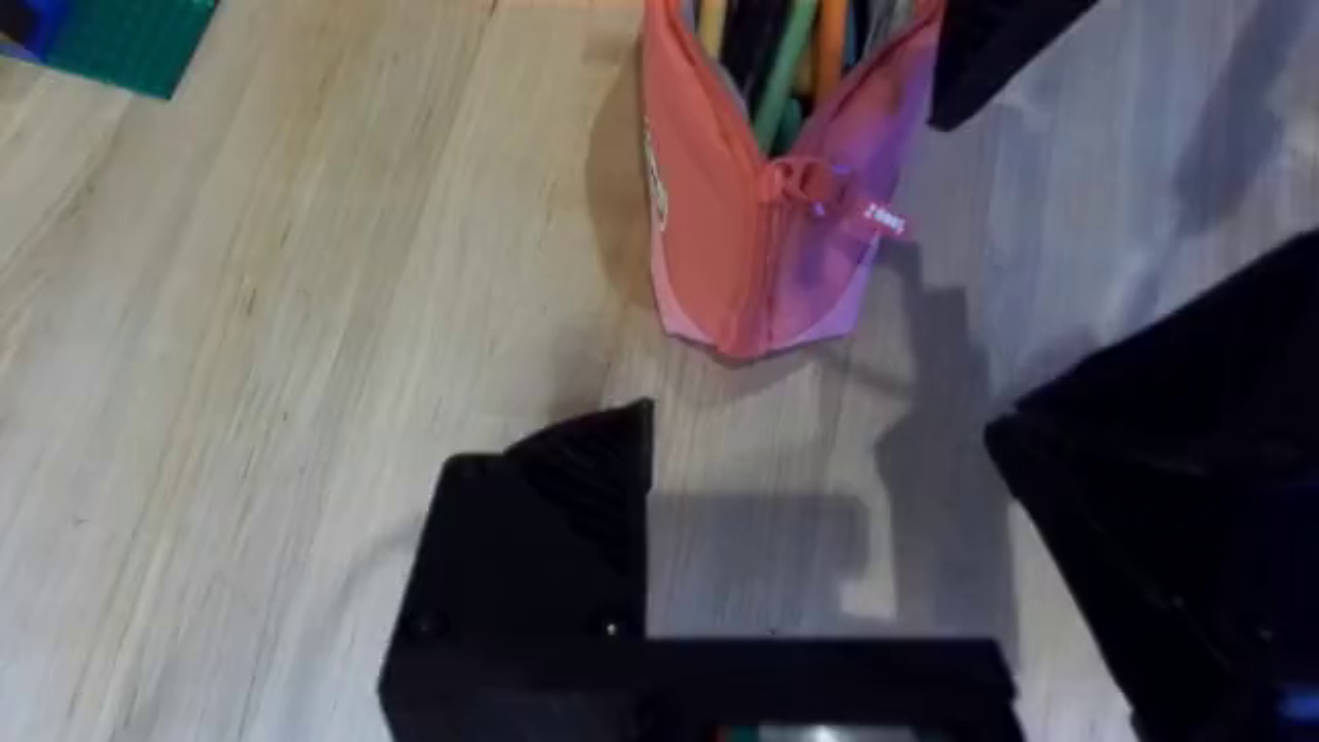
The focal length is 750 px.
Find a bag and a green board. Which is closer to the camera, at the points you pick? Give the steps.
Bag: at (767, 225), depth ~ 22.7 cm
Green board: at (126, 42), depth ~ 32.4 cm
Depths: 22.7 < 32.4
Closer: bag
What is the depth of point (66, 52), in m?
0.322
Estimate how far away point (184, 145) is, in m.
0.317
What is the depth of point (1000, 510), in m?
0.283
